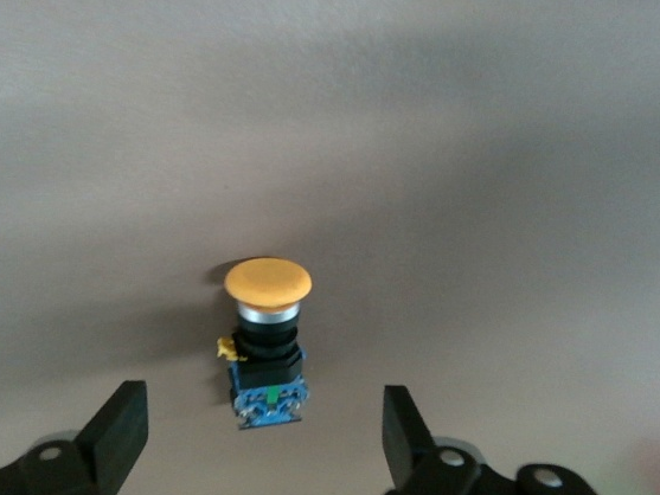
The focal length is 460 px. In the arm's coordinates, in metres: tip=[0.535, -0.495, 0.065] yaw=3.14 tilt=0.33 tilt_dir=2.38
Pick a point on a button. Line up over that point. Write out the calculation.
Button: pixel (268, 332)
Going straight down, the gripper lands at: (242, 339)
Error right in the image ~ 0.011 m
Error up in the image ~ 0.007 m
Image right, in the arm's axes = (cos(yaw), sin(yaw)) = (cos(3.14), sin(3.14)) = (-1.000, 0.002)
Image up, in the arm's axes = (-sin(yaw), cos(yaw)) = (-0.002, -1.000)
Move = error right * image right + error up * image up = 0.011 * (-1.000, 0.002) + 0.007 * (-0.002, -1.000) = (-0.011, -0.007) m
New position = tip + move = (0.535, -0.495) + (-0.011, -0.007) = (0.524, -0.502) m
Length of the move = sqrt((-0.011)**2 + (-0.007)**2) = 0.013 m
Already lined up (within 0.02 m)? 0.013 < 0.02, so yes
